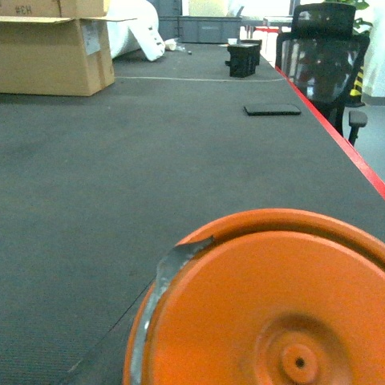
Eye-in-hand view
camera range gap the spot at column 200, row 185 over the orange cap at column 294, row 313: 50.0cm.
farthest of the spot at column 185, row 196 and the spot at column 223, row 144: The spot at column 223, row 144.
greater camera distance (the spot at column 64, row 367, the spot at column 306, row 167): The spot at column 306, row 167.
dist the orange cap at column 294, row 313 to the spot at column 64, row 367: 28.4cm.
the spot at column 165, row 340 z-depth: 10.2cm.
